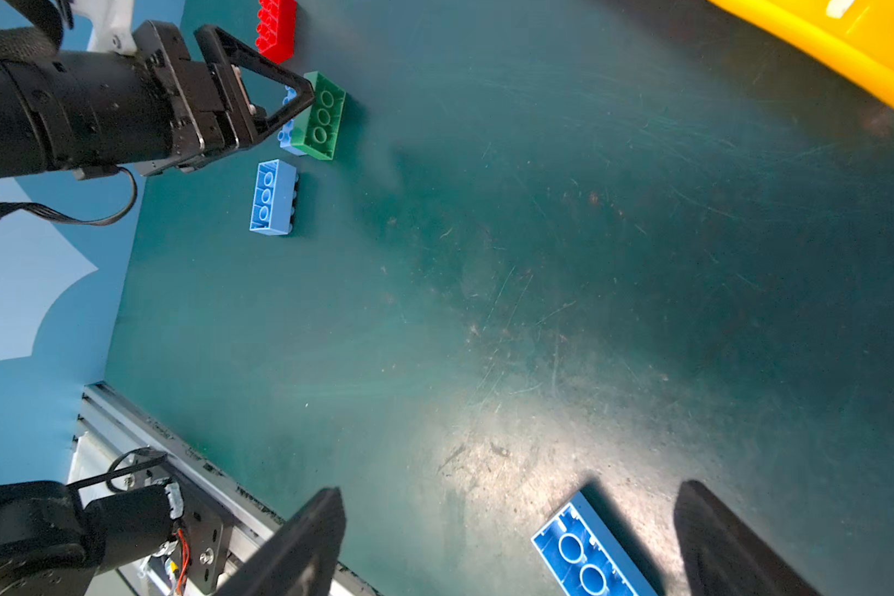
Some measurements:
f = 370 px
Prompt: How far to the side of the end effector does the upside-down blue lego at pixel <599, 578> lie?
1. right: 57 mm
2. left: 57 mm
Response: 1.

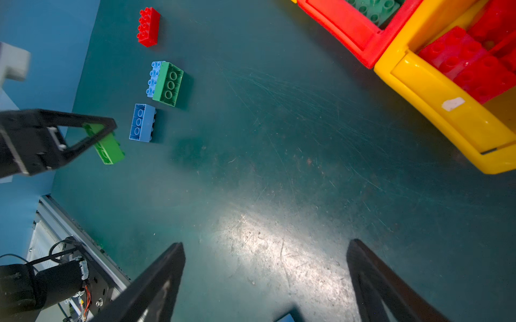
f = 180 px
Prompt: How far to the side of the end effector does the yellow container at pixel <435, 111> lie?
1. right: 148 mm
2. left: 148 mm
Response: 1.

